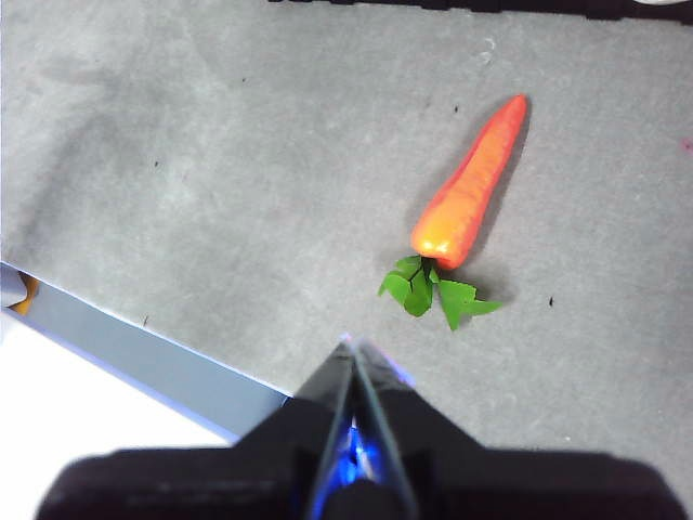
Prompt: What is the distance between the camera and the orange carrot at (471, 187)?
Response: 343 millimetres from the camera.

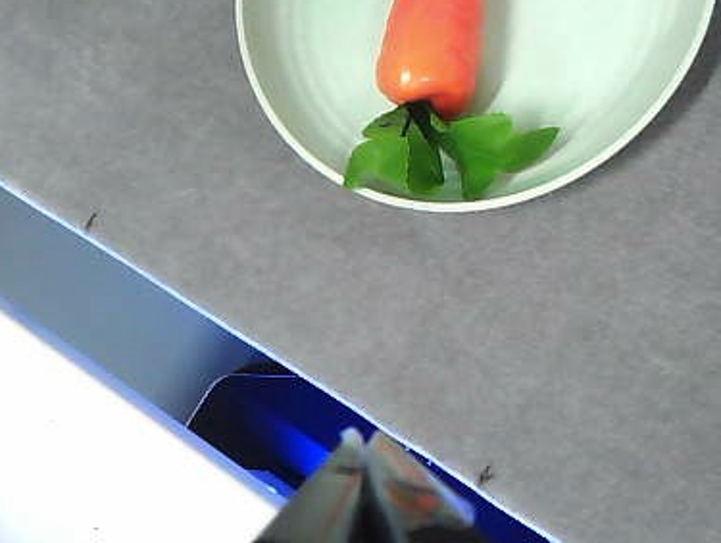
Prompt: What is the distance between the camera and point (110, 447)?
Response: 394 millimetres from the camera.

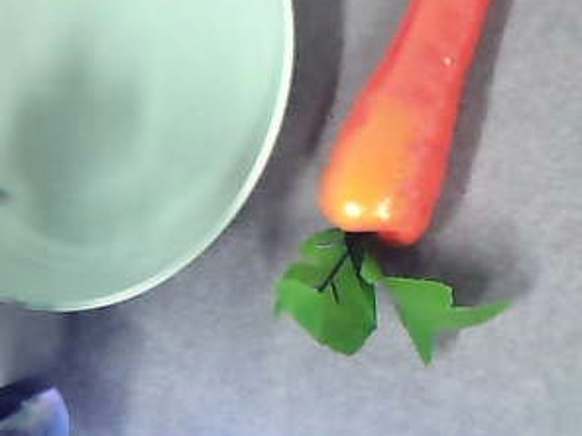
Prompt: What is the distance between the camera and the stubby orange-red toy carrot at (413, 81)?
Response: 309 millimetres from the camera.

